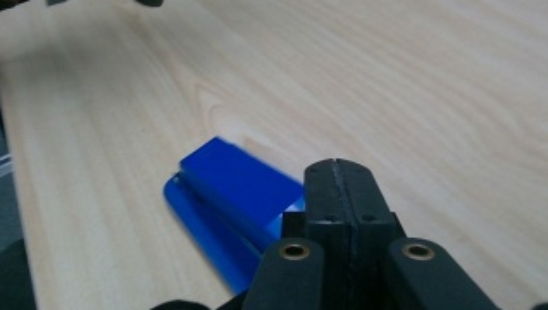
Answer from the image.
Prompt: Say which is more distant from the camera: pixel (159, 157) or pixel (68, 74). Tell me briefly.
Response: Pixel (68, 74), it's more distant.

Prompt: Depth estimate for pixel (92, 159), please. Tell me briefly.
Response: Estimated at 24.1cm.

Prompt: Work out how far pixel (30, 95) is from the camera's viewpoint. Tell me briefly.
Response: Its depth is about 30.4cm.

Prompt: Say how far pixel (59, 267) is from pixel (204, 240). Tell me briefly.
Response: roughly 7.8cm

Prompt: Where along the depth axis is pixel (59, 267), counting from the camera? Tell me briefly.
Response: 19.1cm or so.

